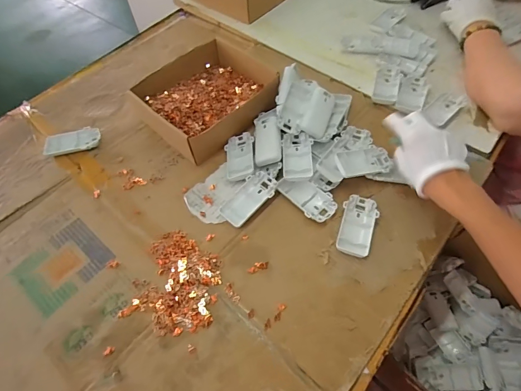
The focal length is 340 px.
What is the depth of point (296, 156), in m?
0.543
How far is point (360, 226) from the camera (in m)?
0.494
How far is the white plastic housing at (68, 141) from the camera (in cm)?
60.9
